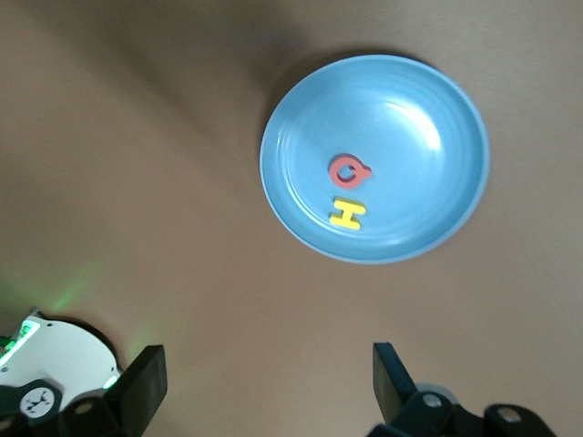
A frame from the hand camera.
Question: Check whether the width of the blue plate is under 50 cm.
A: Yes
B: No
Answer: A

